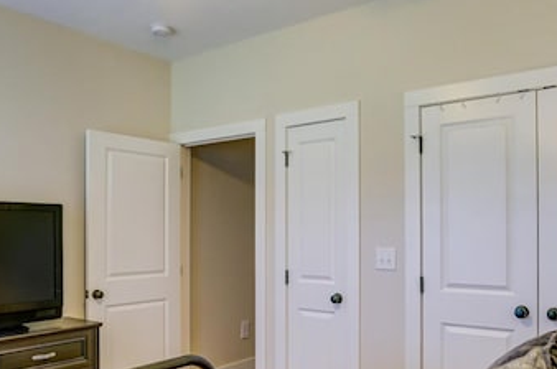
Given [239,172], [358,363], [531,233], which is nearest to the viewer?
[531,233]

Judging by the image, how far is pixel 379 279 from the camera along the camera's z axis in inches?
118

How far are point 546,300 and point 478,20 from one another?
4.84 feet

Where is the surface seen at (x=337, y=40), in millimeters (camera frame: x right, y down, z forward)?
(364, -884, 3324)

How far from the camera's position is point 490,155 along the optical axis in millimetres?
2685

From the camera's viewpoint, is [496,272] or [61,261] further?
[61,261]

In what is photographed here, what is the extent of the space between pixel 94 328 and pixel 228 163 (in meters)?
2.13

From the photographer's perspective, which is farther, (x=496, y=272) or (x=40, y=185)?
(x=40, y=185)

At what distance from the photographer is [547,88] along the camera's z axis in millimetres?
2551

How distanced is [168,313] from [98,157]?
1.26 m

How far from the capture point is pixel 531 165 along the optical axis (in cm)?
255

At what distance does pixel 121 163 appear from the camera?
3.68 meters

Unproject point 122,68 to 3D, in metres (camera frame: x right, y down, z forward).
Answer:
(-1.14, -0.84, 3.91)

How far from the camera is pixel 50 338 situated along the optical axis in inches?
110

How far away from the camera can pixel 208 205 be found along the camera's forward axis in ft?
14.9

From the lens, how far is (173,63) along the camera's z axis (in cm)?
423

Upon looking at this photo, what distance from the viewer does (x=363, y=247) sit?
3.08 meters

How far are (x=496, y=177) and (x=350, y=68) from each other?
3.69 ft

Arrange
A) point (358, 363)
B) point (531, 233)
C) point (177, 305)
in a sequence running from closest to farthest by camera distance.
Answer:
point (531, 233) < point (358, 363) < point (177, 305)

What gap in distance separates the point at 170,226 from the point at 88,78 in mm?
1189

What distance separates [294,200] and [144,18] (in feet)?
4.91

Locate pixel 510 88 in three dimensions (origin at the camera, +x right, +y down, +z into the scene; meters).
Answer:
(1.16, -0.48, 2.66)

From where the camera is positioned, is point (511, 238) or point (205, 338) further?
point (205, 338)
